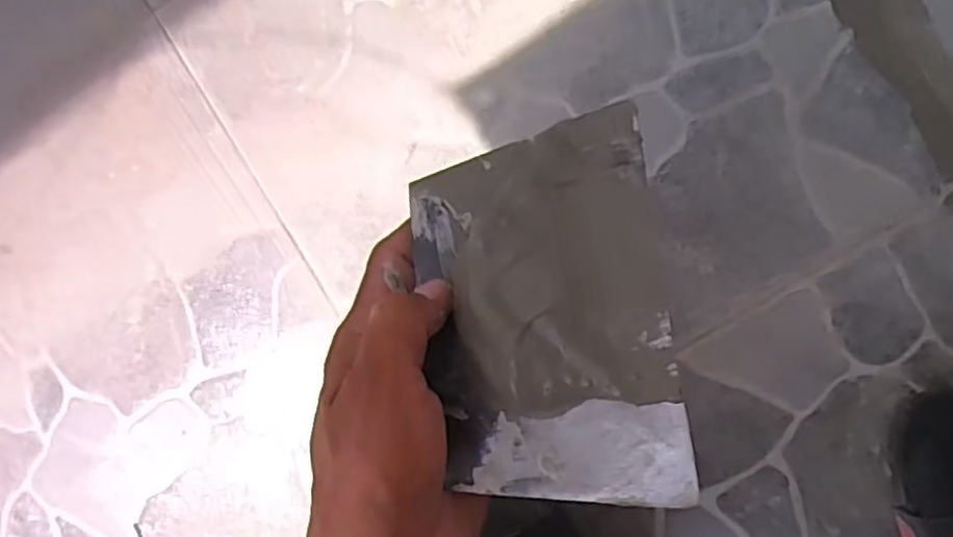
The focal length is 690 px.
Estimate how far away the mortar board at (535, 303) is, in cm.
24.9
